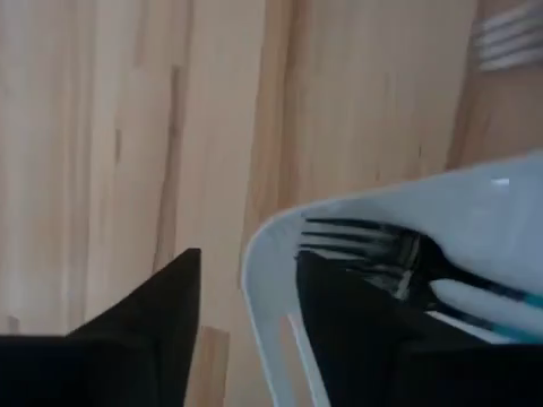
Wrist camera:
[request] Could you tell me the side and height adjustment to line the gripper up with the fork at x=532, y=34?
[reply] 11.6 centimetres right and 7.1 centimetres up, then it's aligned.
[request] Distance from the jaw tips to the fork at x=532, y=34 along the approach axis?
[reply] 6.6 centimetres ahead.
